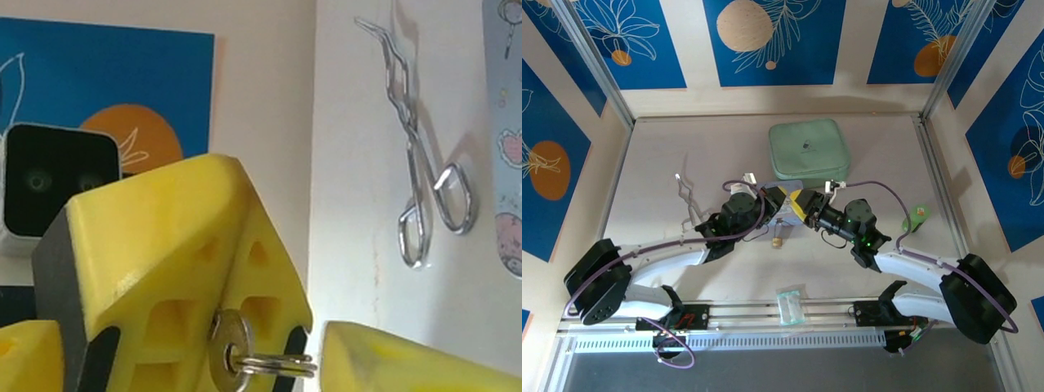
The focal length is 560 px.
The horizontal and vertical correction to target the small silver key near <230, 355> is 1cm right and 1cm down.
